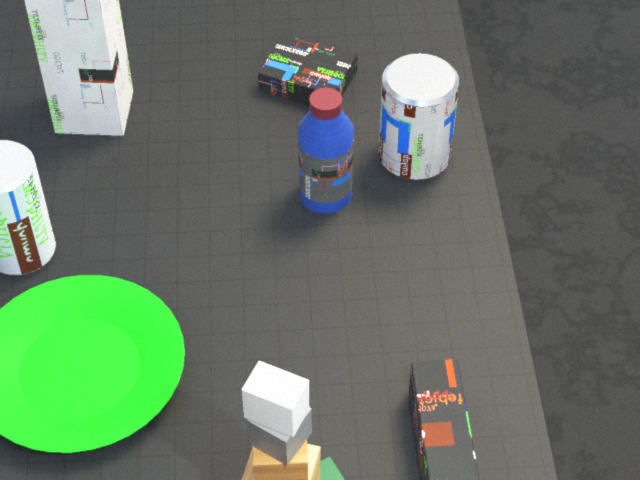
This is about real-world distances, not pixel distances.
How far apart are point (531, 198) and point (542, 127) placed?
192 mm

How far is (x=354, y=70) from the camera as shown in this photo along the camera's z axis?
1.362 m

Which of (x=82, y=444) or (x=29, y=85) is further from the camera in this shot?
(x=29, y=85)

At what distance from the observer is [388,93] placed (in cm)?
119.8

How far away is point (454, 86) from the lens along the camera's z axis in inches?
47.22

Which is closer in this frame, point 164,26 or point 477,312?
point 477,312

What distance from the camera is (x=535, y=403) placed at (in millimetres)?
1098

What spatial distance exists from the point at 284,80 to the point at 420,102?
7.75 inches

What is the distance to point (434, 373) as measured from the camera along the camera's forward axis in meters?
1.065

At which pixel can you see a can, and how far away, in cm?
(417, 116), 119.7 cm

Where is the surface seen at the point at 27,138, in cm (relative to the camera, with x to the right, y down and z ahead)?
(-30.5, -10.6, 130.9)

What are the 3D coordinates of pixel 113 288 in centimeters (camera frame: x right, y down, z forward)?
(-19.1, 4.5, 116.2)

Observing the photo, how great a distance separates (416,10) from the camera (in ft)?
4.724

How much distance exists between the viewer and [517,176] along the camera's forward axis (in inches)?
94.03

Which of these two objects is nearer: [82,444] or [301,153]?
[82,444]

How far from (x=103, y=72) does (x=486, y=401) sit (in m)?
0.495

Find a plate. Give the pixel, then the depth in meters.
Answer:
(85, 362), 1.123 meters

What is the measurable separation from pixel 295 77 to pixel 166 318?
329 mm

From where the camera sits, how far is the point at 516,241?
228.5 cm
